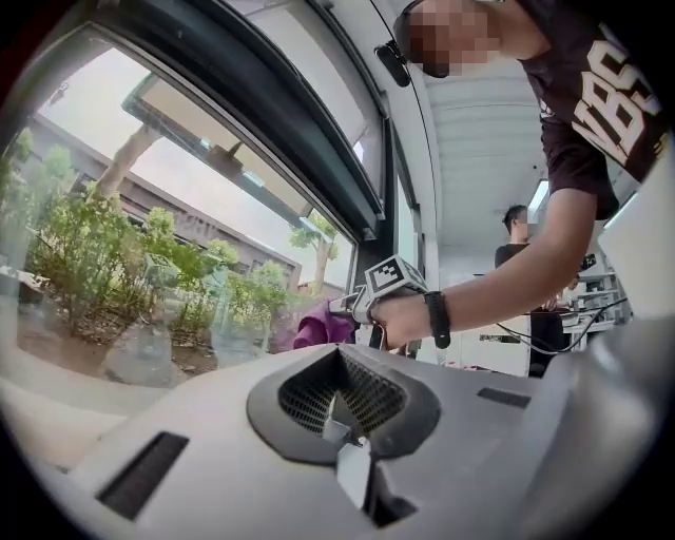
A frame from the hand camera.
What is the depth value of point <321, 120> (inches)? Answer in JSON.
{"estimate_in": 8.8}

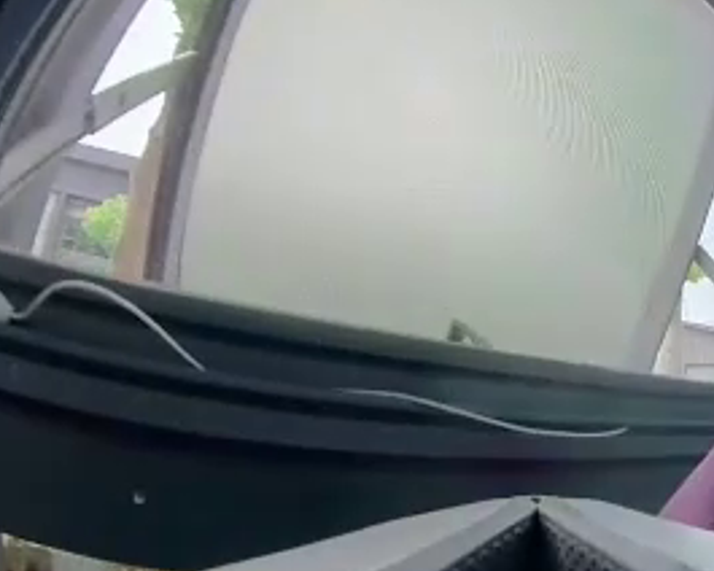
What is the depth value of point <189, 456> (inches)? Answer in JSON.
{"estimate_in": 7.0}

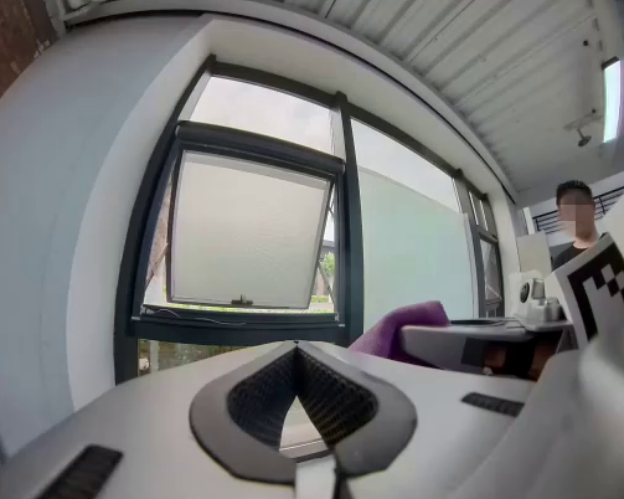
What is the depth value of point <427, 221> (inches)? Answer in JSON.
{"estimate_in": 52.8}

